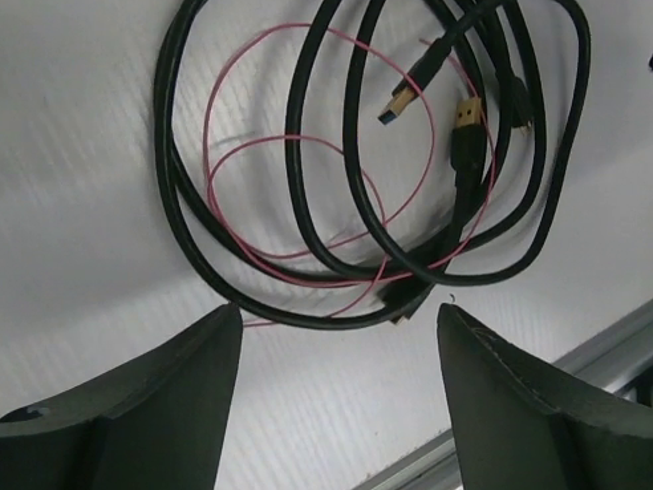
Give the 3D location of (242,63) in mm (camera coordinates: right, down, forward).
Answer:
(-31, -68, 197)

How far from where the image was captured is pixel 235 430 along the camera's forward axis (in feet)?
0.740

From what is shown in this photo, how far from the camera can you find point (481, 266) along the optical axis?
0.264 m

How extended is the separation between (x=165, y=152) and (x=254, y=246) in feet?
0.165

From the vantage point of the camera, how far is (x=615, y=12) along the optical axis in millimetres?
269

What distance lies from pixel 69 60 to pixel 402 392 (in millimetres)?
201

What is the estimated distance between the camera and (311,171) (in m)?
0.216

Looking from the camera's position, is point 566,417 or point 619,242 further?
point 619,242

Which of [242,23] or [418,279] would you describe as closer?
[242,23]

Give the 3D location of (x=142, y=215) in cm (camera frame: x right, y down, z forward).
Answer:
(-6.7, -1.1, 19.3)

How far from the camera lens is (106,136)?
18.3cm

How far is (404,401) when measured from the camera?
261 millimetres

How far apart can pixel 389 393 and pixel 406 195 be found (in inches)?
3.86

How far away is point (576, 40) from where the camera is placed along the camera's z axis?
262 millimetres

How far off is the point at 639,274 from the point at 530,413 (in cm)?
29.4

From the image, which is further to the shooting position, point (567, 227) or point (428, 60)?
point (567, 227)

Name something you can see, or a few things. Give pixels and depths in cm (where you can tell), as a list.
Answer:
- desk (36,129): 17.4 cm
- cables (366,156)

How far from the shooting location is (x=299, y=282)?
0.221 meters
